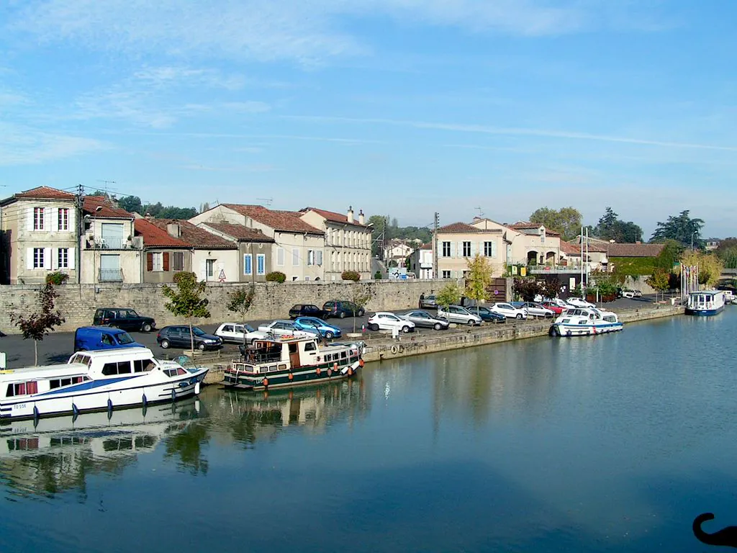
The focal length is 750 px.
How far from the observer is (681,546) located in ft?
54.3

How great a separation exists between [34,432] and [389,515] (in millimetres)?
12671

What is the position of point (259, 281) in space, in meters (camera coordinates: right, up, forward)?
(-7.91, -0.34, 54.12)

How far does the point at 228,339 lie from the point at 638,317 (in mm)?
42389

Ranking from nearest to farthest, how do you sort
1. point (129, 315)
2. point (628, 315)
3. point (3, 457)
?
point (3, 457) → point (129, 315) → point (628, 315)

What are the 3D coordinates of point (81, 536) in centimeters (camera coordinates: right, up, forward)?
(-646, -586, 1680)

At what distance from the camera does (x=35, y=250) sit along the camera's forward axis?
4162cm

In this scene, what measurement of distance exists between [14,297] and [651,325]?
4951cm

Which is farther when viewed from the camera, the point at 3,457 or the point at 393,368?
the point at 393,368

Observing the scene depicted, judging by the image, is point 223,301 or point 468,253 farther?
point 468,253

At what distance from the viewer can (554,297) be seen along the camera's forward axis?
65562 mm

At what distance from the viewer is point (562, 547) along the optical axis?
53.8 feet

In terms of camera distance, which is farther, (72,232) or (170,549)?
(72,232)

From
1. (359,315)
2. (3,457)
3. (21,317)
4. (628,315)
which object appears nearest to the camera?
(3,457)

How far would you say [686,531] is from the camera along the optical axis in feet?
56.8

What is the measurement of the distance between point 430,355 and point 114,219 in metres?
20.2

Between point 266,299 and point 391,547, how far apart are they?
107 feet

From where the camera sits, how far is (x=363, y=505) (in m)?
18.6

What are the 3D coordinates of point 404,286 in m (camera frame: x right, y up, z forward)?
(2.79, -0.76, 58.44)

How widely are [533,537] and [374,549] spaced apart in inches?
143

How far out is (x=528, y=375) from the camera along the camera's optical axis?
36688 mm

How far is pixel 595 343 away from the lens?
4975 cm

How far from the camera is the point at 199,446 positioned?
23484mm
